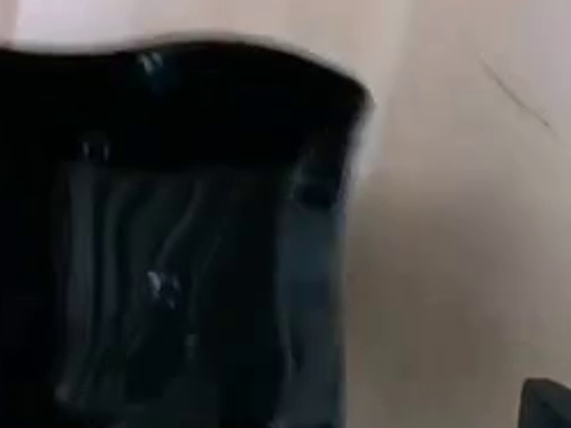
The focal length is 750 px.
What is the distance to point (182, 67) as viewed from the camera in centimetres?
13.4

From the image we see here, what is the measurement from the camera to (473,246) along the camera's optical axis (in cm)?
15.3

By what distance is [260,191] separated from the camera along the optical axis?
6.21 inches

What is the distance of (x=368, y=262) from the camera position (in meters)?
0.16

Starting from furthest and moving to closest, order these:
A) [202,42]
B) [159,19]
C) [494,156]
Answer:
1. [159,19]
2. [494,156]
3. [202,42]

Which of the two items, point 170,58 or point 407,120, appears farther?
point 407,120

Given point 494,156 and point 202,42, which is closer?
point 202,42

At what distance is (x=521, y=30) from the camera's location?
0.512 ft

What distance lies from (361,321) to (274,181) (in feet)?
0.11

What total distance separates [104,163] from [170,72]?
3.7 cm

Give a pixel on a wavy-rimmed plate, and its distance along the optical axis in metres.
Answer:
(104, 259), 0.165 metres

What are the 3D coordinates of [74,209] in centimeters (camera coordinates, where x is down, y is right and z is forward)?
(-0.1, -4.6, 16.7)

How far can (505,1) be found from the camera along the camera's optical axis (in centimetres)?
15.8

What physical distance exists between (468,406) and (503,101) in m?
0.06

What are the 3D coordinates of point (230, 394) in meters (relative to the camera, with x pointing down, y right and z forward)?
(0.038, -0.011, 0.153)

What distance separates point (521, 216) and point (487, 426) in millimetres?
44

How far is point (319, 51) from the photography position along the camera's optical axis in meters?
0.17

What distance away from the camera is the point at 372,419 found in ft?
0.51
